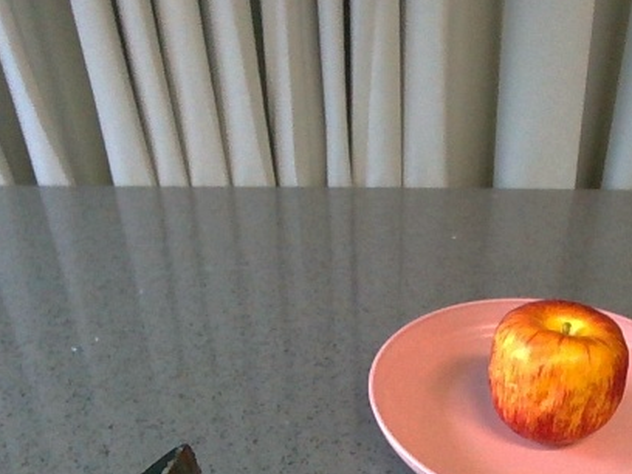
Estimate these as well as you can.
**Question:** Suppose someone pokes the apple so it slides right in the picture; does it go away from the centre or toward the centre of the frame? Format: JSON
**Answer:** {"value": "away from the centre"}

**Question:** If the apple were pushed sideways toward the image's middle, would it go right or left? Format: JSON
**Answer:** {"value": "left"}

